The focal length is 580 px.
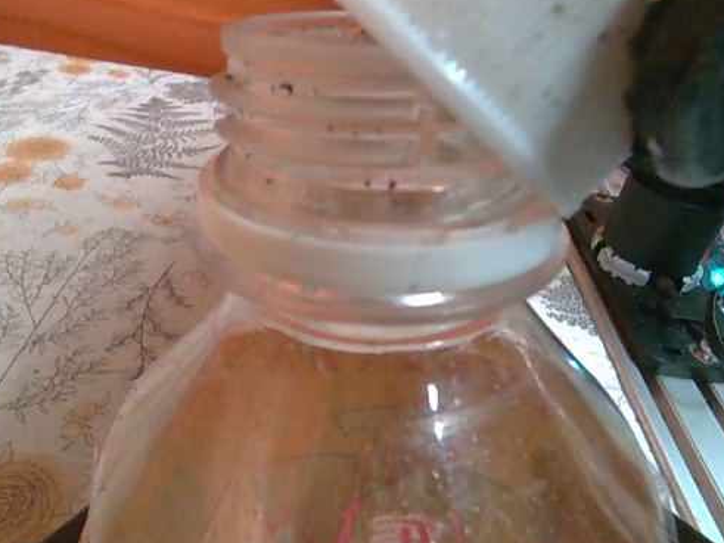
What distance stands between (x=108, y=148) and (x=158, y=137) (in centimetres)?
4.1

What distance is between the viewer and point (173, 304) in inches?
11.60

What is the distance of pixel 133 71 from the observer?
558 millimetres

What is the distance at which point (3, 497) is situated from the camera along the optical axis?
19.8 cm

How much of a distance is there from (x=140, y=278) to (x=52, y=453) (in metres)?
0.113

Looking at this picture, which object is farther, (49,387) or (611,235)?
(611,235)

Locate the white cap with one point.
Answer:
(479, 37)

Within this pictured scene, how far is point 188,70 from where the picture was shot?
0.613m

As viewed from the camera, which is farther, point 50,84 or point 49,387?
point 50,84

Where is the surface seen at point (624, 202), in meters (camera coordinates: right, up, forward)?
(0.163, 0.043, 0.356)

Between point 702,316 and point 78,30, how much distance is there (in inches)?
24.66

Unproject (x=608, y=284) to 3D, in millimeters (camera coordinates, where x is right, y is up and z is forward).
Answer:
(154, -8, 360)

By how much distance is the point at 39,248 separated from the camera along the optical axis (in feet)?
1.031

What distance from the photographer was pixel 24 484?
0.204 metres

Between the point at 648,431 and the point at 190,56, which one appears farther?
the point at 190,56

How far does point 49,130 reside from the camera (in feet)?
1.415

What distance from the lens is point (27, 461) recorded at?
0.211 m

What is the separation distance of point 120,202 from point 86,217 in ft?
0.085
